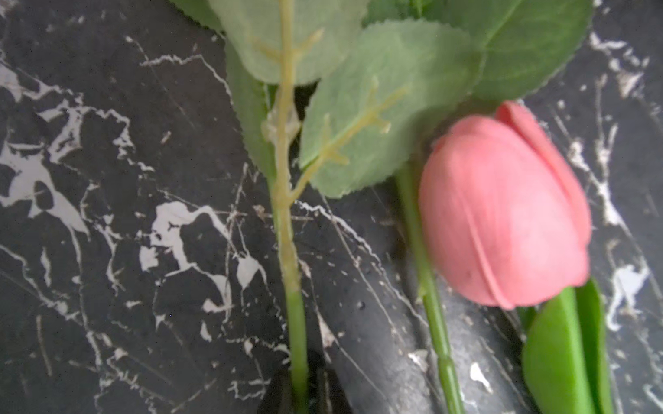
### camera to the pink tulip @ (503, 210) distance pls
6.6cm

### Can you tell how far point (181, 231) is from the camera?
9.3cm

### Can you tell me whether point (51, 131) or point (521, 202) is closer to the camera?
point (521, 202)

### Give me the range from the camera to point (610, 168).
10.2cm

